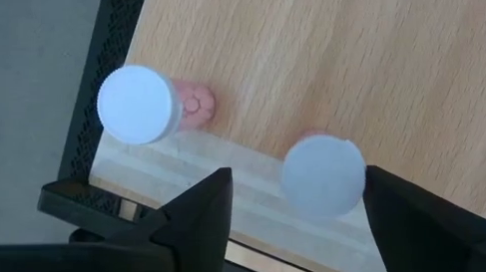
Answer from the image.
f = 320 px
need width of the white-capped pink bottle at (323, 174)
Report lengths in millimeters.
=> about 25 millimeters
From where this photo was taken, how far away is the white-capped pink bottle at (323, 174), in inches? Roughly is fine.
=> about 4 inches
